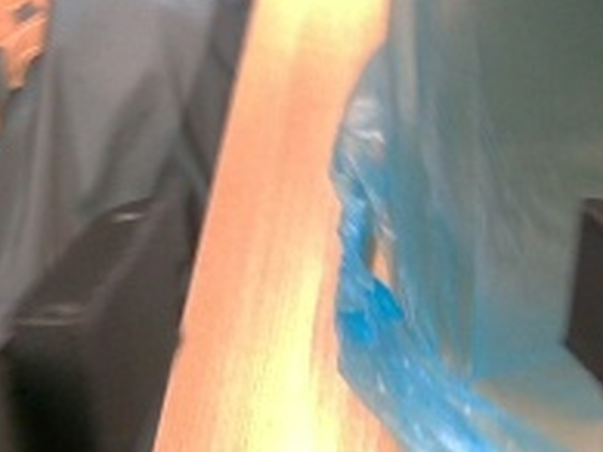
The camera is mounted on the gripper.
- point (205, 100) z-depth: 413 mm.
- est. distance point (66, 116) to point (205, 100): 83 mm.
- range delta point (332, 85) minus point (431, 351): 69 mm.
